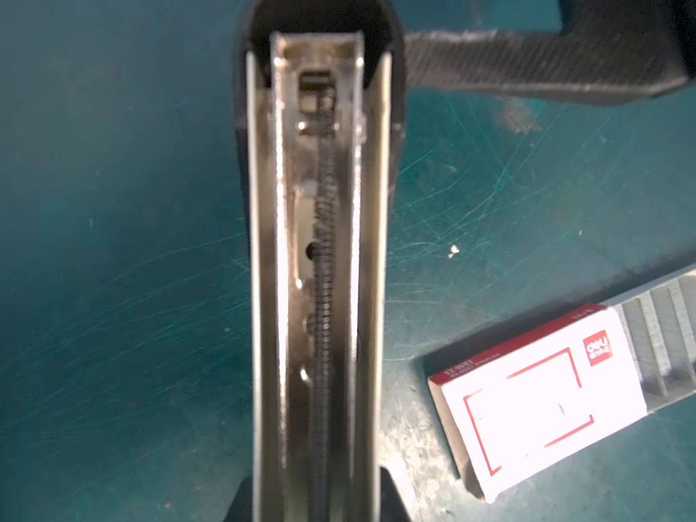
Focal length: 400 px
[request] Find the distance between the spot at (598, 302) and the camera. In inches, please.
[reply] 6.4 inches.
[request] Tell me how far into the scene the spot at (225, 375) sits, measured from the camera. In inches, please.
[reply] 5.2 inches.
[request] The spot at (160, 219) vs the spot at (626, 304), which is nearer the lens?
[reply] The spot at (160, 219).
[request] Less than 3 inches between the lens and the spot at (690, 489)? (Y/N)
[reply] N.
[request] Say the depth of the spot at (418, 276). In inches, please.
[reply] 5.8 inches.
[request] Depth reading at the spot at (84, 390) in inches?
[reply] 4.8 inches.
